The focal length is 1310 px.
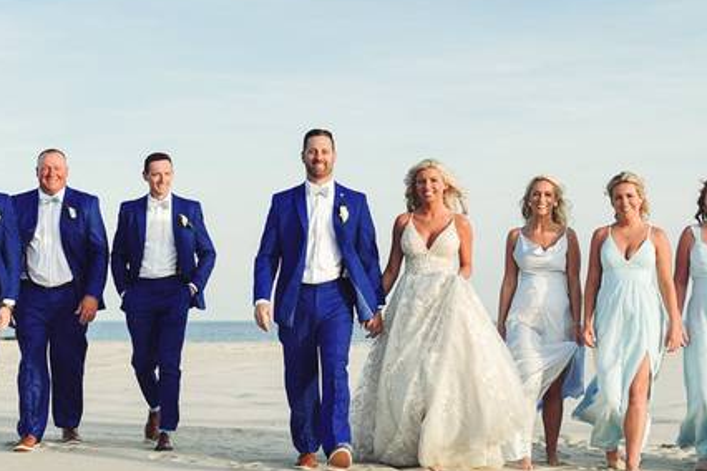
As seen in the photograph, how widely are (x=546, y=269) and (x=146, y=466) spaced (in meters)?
3.07

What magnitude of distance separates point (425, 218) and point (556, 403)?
5.34 ft

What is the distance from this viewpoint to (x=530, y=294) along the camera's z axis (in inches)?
361

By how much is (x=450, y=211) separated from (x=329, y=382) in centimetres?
141

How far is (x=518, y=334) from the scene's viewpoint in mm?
9141

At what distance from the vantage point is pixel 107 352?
87.5ft

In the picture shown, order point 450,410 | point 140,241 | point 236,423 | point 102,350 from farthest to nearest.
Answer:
point 102,350 > point 236,423 > point 140,241 > point 450,410

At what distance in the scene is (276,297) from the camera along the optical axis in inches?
355

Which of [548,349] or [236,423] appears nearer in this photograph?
[548,349]

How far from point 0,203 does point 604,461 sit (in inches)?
188

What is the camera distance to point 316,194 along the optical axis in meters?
8.99

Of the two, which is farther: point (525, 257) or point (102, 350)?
point (102, 350)

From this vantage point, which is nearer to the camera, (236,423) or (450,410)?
(450,410)

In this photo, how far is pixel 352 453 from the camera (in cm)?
903

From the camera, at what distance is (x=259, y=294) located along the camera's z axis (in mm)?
8921

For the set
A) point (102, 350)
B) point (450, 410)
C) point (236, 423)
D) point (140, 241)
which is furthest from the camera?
point (102, 350)

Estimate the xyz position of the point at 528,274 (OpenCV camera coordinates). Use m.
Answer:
(1.22, 0.27, 9.18)

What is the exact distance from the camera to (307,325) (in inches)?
347

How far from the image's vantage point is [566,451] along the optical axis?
32.8ft

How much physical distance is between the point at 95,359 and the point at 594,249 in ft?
53.6

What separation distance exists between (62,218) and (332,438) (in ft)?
9.91

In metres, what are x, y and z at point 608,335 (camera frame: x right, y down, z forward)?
(1.70, 0.67, 8.82)

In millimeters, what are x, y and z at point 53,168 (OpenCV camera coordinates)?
(-2354, -527, 10225)
